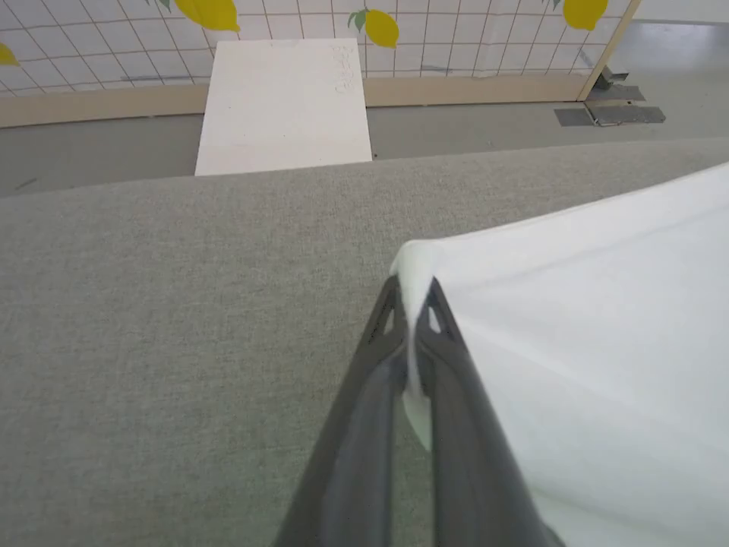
Find the real distance, not the image one, between the garment located at (636, 341) and the spot at (273, 471). (Unit: m) Digits only. -> 0.152
What distance is the spot at (375, 139) from the camera at? (Unit: m) Digits only. -> 0.692
Please give distance of the spot at (50, 430) from the spot at (17, 352). (Unit: m) Digits only. -> 0.038
Are the camera and the garment located at (636, 341) separated by more than 0.067 m? -> yes
Camera-to-spot at (17, 352) range? (Unit: m) Digits only. -> 0.154
how far is it the spot at (693, 273) to the spot at (105, 416)
(Unit: m) Digits only. -> 0.258
